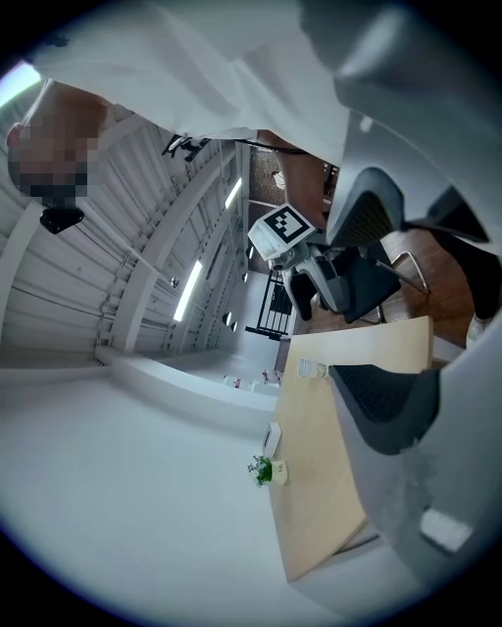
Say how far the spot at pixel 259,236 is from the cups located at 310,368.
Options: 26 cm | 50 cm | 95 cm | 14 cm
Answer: 50 cm
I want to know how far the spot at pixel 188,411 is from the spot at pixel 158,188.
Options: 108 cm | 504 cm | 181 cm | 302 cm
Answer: 302 cm
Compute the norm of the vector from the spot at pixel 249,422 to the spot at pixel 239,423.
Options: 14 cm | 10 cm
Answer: 10 cm
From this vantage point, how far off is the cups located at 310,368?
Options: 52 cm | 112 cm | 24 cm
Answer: 52 cm
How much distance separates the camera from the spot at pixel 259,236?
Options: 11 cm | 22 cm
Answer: 22 cm
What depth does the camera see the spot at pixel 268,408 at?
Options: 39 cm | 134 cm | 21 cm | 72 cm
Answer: 134 cm
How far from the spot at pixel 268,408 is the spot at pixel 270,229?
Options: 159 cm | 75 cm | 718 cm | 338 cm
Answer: 159 cm
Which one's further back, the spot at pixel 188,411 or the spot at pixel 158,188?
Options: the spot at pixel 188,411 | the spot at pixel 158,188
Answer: the spot at pixel 158,188
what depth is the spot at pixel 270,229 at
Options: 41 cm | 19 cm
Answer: 19 cm
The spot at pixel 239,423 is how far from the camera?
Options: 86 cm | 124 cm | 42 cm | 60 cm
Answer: 124 cm
